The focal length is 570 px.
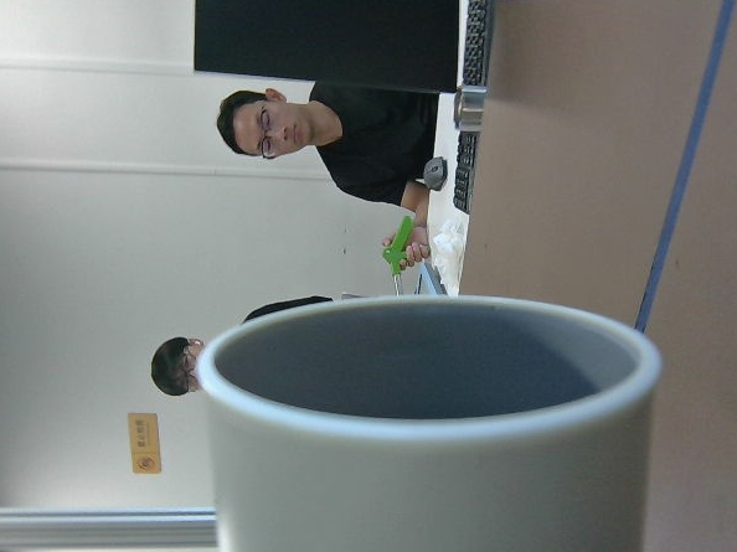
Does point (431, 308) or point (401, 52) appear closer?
point (431, 308)

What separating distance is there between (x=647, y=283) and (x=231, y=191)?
243.6 centimetres

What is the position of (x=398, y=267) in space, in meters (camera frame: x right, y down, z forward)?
(0.076, -0.022, 1.431)

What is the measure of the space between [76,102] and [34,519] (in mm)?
2059

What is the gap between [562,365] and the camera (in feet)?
0.460

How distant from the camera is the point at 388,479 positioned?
78 mm

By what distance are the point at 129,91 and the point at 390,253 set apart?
5.378 ft

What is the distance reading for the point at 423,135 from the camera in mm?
1616

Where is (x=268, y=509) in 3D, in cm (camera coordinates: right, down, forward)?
(-1.5, 3.5, 8.7)

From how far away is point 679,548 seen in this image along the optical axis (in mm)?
331

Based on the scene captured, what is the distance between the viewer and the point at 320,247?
277.6cm

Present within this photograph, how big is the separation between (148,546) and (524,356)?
36.58 inches

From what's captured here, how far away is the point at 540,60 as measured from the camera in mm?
547

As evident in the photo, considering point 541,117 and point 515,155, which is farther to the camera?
point 515,155

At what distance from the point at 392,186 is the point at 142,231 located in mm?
1477

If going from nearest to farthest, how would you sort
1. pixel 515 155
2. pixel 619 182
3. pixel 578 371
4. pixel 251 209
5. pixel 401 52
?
pixel 578 371, pixel 619 182, pixel 515 155, pixel 401 52, pixel 251 209

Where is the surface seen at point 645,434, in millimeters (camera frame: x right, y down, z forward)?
(52, 30, 106)

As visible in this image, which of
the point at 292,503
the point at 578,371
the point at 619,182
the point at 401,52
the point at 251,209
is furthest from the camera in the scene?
the point at 251,209

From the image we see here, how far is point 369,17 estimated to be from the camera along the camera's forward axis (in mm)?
699

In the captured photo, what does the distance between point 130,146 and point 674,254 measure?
2.562 metres

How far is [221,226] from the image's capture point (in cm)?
269.0

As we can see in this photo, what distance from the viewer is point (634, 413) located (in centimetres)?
9.9

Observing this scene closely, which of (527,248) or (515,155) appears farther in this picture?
(515,155)
